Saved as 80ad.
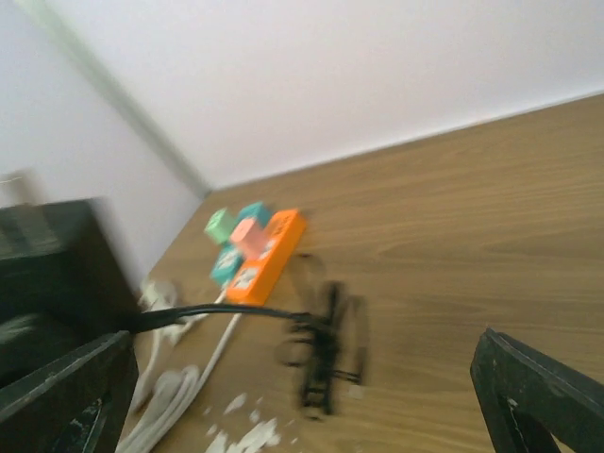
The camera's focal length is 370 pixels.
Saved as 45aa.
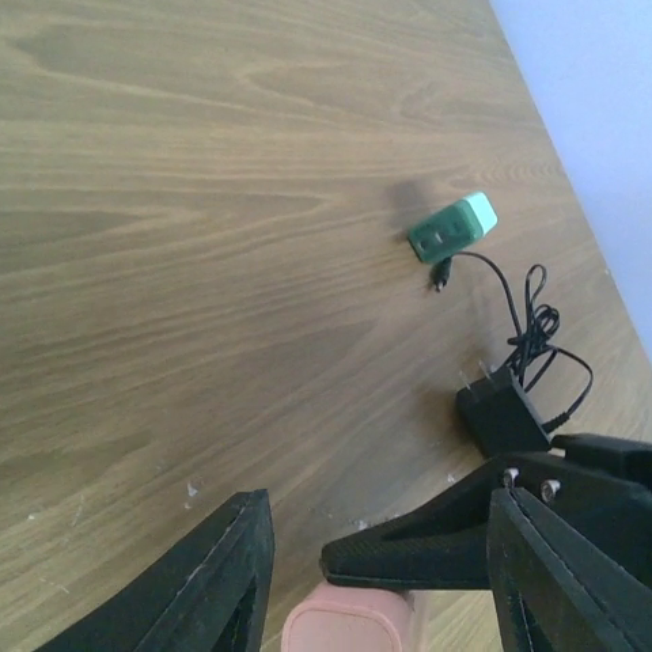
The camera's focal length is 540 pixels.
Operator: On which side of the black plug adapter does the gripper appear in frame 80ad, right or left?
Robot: Right.
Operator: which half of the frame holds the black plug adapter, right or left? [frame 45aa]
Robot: Right.
